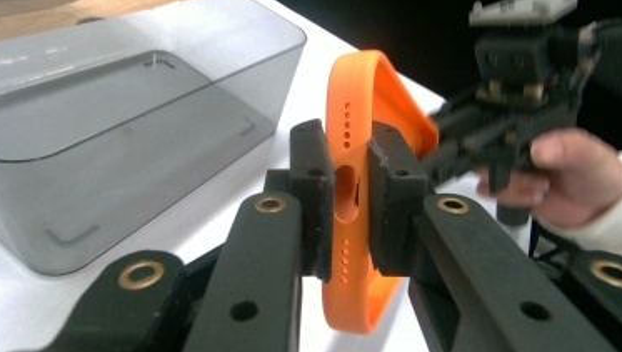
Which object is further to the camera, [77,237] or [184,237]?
[184,237]

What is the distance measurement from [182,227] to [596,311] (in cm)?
24.2

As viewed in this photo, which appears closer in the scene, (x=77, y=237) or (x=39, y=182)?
(x=39, y=182)

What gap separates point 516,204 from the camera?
26.5 cm

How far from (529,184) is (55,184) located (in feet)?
0.91

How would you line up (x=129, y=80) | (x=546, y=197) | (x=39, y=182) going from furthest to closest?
(x=129, y=80), (x=546, y=197), (x=39, y=182)

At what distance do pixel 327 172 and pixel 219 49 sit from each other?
30.5cm

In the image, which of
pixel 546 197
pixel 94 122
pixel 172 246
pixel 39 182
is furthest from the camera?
pixel 94 122

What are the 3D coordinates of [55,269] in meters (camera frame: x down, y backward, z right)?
(0.053, -0.203, -0.143)

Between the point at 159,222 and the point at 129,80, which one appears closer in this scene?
the point at 159,222

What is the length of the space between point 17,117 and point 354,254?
295 millimetres

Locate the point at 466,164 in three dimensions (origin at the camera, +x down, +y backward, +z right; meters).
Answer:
(-0.007, -0.213, 0.092)

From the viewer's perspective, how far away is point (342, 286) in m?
0.10

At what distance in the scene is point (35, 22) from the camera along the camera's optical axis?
0.938 ft

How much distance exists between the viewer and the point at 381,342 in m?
0.24

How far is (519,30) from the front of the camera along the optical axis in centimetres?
23.0

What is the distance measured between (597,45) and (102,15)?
0.38m

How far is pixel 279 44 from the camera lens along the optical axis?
306mm

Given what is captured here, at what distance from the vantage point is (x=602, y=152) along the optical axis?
0.23m

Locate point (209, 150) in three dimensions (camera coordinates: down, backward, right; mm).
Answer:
(-18, -262, -73)

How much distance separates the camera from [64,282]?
0.683ft

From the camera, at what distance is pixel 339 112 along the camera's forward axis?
104 mm

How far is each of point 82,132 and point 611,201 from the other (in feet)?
1.28
